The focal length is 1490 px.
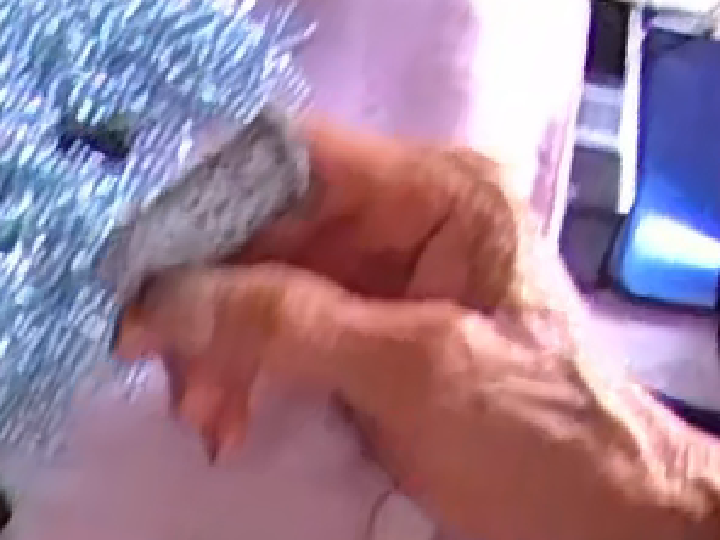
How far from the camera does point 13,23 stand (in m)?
0.415

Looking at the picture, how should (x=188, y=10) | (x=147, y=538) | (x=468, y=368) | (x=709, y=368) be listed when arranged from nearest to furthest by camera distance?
(x=468, y=368) < (x=147, y=538) < (x=188, y=10) < (x=709, y=368)

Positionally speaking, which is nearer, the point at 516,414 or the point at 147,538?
the point at 516,414

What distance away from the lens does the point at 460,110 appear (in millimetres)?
444

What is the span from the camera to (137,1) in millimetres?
435

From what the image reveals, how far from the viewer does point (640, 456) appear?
31.7 centimetres

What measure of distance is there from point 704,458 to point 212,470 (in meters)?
0.112

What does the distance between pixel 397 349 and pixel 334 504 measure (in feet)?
0.206

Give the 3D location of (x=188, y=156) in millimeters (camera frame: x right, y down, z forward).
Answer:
(-48, -32, 414)

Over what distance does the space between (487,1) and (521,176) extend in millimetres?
62

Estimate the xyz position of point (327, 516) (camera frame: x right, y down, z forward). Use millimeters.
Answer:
(-8, 56, 339)

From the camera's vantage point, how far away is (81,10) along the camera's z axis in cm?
42.6

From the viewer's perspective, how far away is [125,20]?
429 millimetres

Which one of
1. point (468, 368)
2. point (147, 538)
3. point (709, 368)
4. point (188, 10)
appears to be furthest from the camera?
point (709, 368)

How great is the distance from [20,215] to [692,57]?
0.404 metres

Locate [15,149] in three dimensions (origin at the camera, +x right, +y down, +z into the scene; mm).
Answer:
(-89, -31, 384)

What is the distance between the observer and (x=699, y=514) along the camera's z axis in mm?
328

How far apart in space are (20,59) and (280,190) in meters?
0.125

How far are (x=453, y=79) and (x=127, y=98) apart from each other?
100 millimetres

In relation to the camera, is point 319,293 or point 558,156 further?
point 558,156

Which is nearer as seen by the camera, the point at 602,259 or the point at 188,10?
the point at 188,10

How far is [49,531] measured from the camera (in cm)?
33.5

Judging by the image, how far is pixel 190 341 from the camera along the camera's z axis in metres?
0.304
